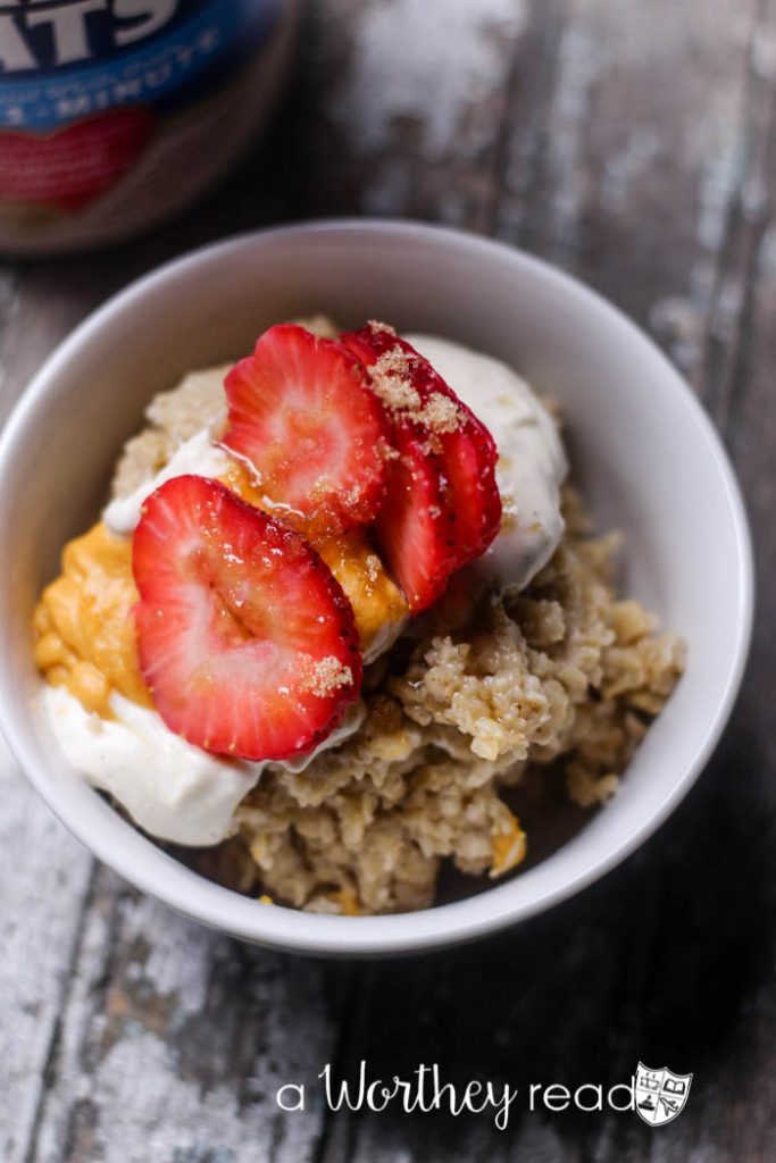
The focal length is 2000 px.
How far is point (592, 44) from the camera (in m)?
0.391
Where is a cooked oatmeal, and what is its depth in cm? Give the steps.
Position in the image: (444, 725)
Edges: (207, 855), (677, 636)
Span in the image = √((677 - 207)² + (855 - 636)²) = 519 px
Actual span ≈ 8.1 cm
Distance = focal length × actual span / span in the image = 2000 × 8.1 / 519 = 31.2 cm
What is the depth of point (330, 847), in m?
0.316
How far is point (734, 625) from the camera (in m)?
0.314
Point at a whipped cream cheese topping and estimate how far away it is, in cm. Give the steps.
Position in the image: (215, 781)
Edges: (103, 788), (543, 408)
Span in the image = √((543 - 103)² + (788 - 408)²) = 581 px
Actual span ≈ 8.9 cm
Distance = focal length × actual span / span in the image = 2000 × 8.9 / 581 = 30.6 cm
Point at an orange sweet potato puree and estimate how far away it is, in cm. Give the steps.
Position in the image: (109, 597)
Edges: (36, 633), (382, 570)
Span in the image = √((382 - 36)² + (633 - 570)²) = 352 px
Actual span ≈ 5.4 cm
Distance = focal length × actual span / span in the image = 2000 × 5.4 / 352 = 30.7 cm
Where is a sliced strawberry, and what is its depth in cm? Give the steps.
Position in the image: (240, 625)
Edges: (167, 480), (302, 750)
Span in the image = √((302 - 167)² + (750 - 480)²) = 302 px
Actual span ≈ 4.4 cm
Distance = focal length × actual span / span in the image = 2000 × 4.4 / 302 = 29.1 cm
